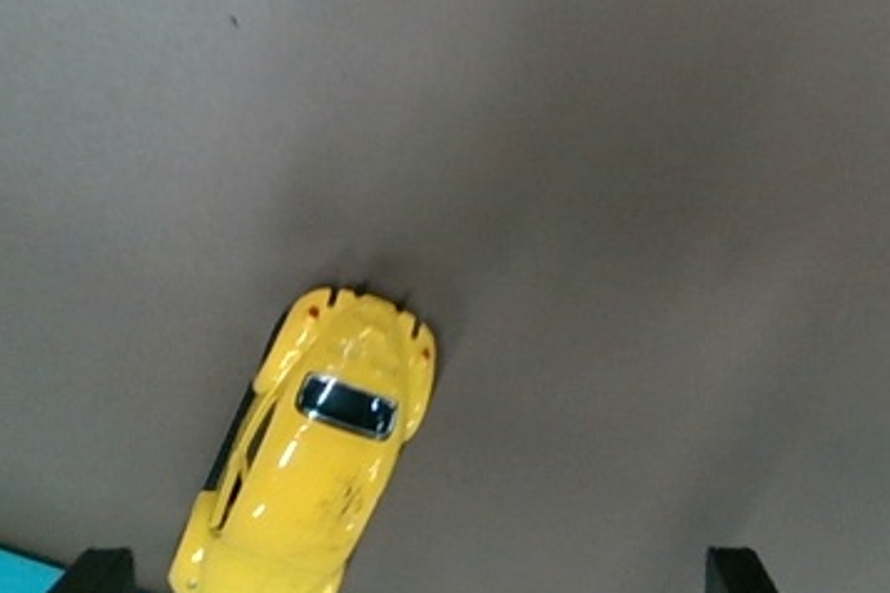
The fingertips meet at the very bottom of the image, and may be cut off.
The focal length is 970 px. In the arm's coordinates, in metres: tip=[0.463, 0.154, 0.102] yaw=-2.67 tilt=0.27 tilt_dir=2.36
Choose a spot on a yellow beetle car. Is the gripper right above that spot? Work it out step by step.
Yellow beetle car: at (340, 392)
Spot straight below the gripper: (410, 285)
Gap right in the image ≈ -0.019 m
Gap up in the image ≈ -0.014 m
Image right, in the arm's axes = (cos(yaw), sin(yaw)) = (cos(-2.67), sin(-2.67)) = (-0.891, -0.454)
Image up, in the arm's axes = (-sin(yaw), cos(yaw)) = (0.454, -0.891)
Move = gap right * image right + gap up * image up = -0.019 * (-0.891, -0.454) + (-0.014) * (0.454, -0.891) = (0.011, 0.021) m
Goal = tip + move = (0.463, 0.154) + (0.011, 0.021) = (0.474, 0.175) m
Length of the move = sqrt(0.011^2 + 0.021^2) = 0.024 m
Lined up (within 0.02 m)? 0.024 >= 0.02, so no
